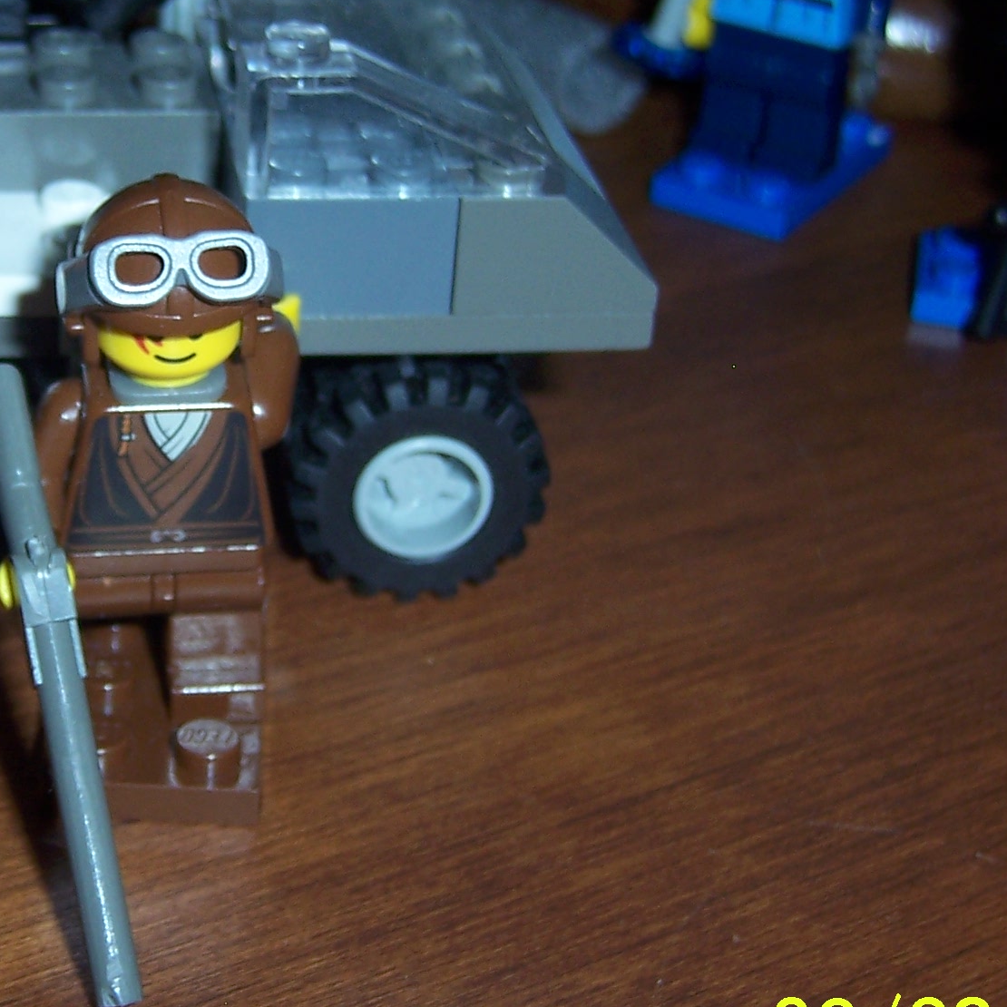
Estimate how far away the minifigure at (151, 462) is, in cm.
17.3
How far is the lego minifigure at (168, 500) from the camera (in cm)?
17.3
